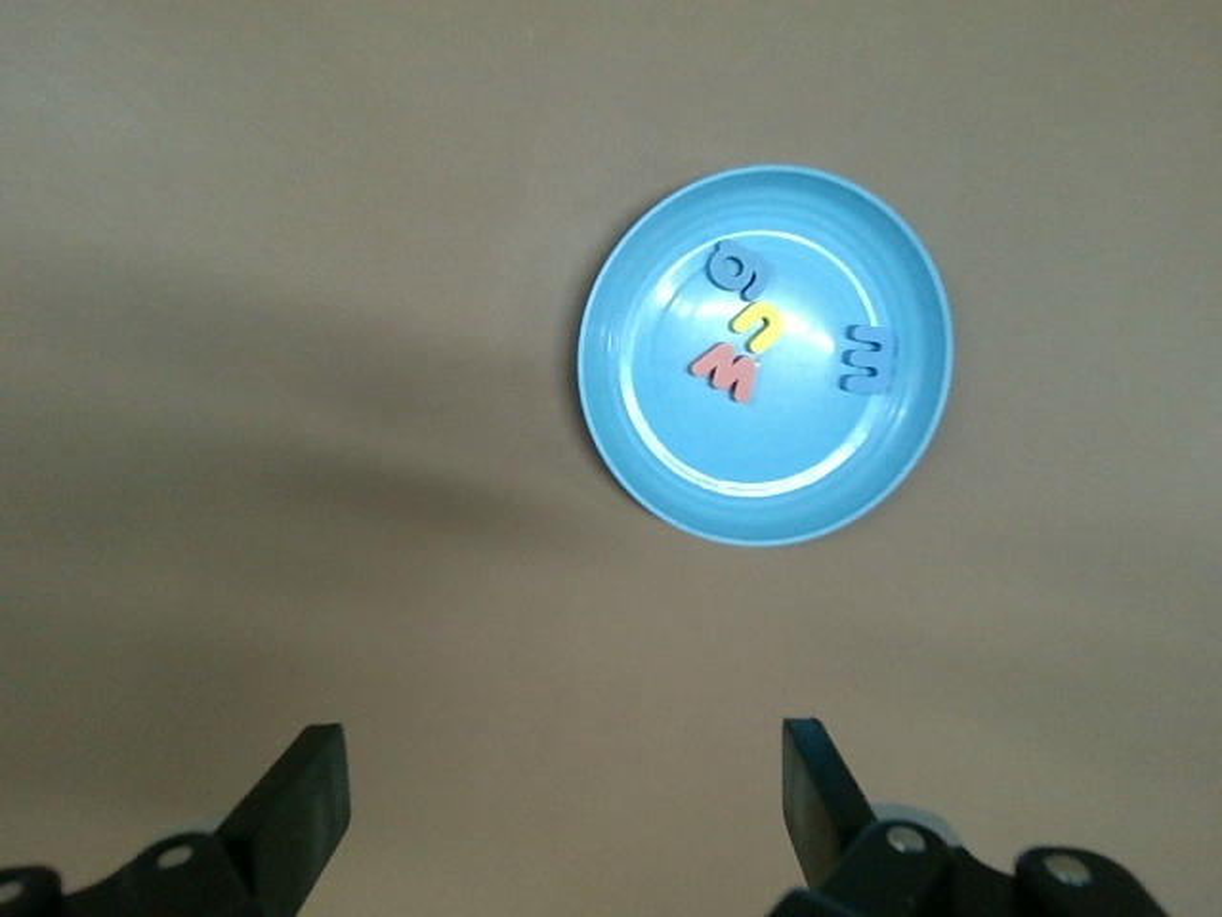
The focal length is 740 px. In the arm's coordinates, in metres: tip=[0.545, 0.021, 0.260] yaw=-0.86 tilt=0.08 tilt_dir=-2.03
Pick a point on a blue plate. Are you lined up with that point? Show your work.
Blue plate: at (766, 344)
Spot straight below the gripper: (577, 480)
Error right in the picture ≈ 0.106 m
Error up in the picture ≈ 0.075 m
Picture right, in the arm's axes = (cos(yaw), sin(yaw)) = (cos(-0.86), sin(-0.86)) = (0.652, -0.758)
Picture up, in the arm's axes = (-sin(yaw), cos(yaw)) = (0.758, 0.652)
Move = error right × picture right + error up × picture up = 0.106 × (0.652, -0.758) + 0.075 × (0.758, 0.652) = (0.126, -0.031) m
Goal = tip + move = (0.545, 0.021) + (0.126, -0.031) = (0.671, -0.010) m
Distance to move = √(0.126² + (-0.031)²) = 0.130 m
Lined up (within 0.02 m)? 0.130 ≥ 0.02, so no
